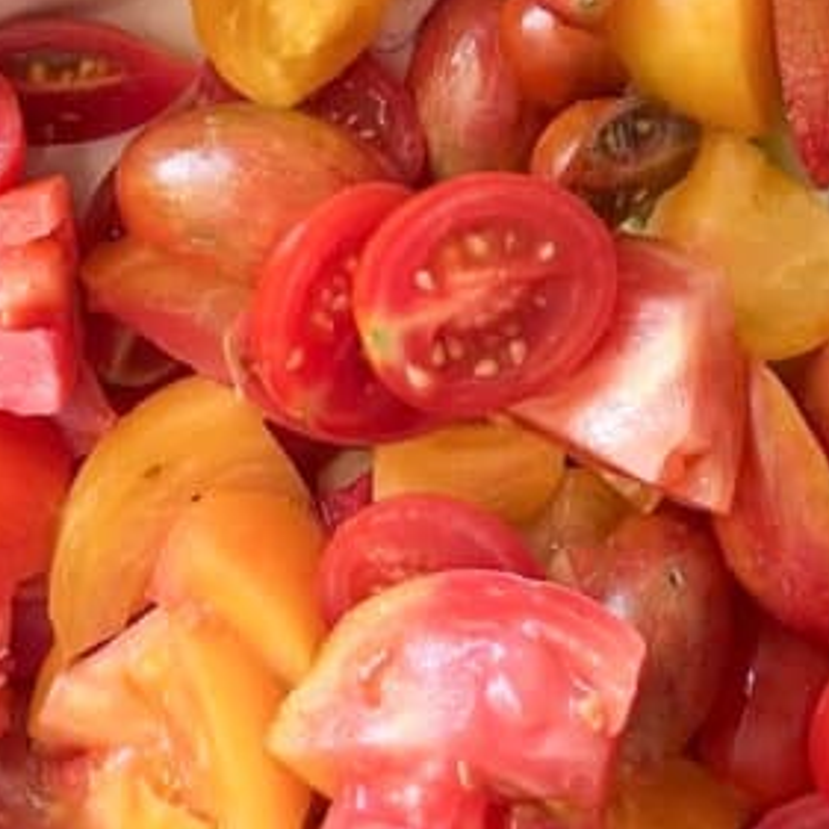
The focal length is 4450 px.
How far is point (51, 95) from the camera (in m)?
0.596
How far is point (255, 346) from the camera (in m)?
0.576
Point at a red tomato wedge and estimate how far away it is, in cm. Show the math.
Pixel: (467, 688)
Edge pixels: (287, 697), (638, 680)
Apparent size = √((638 − 287)² + (697 − 680)²) = 351 px
Actual size ≈ 4.3 cm
Distance = focal length × actual size / apparent size = 4450 × 4.3 / 351 = 54.5 cm
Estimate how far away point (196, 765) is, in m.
0.565
